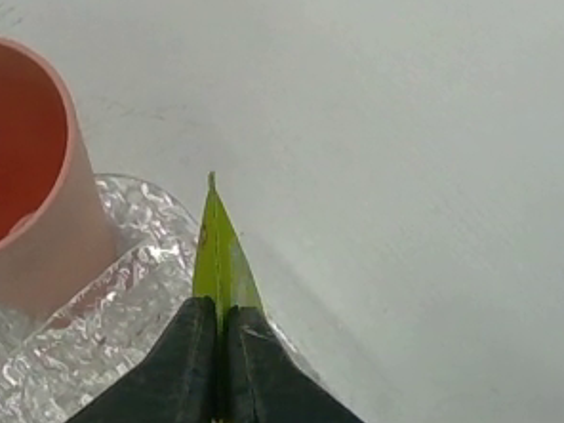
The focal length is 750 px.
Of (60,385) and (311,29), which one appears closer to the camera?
(60,385)

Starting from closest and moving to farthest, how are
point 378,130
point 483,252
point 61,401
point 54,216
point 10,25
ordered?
point 54,216, point 61,401, point 483,252, point 378,130, point 10,25

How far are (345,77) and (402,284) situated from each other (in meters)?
0.116

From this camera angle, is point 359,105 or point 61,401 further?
point 359,105

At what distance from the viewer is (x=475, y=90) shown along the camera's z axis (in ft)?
1.307

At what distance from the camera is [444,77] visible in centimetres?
40.1

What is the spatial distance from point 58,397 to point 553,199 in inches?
10.12

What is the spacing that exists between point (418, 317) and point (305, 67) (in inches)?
5.70

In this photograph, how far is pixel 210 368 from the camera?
0.118 meters

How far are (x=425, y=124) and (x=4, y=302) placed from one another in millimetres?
224

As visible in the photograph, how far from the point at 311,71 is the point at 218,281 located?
28.4 centimetres

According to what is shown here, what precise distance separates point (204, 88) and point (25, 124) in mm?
119

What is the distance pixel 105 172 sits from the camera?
38.5cm

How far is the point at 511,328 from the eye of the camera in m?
0.354

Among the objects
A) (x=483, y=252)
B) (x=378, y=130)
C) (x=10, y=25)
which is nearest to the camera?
(x=483, y=252)

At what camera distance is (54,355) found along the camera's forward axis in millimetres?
349

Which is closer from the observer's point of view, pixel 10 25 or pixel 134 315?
pixel 134 315

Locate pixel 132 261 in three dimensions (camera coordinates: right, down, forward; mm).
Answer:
(-73, 24, 360)

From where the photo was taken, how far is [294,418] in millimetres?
88

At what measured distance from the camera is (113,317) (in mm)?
354

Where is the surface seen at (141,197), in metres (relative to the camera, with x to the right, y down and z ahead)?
(-0.071, -0.007, 0.378)

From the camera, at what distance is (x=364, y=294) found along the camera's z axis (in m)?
0.360

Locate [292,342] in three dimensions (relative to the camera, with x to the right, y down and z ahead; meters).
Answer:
(0.005, 0.061, 0.353)
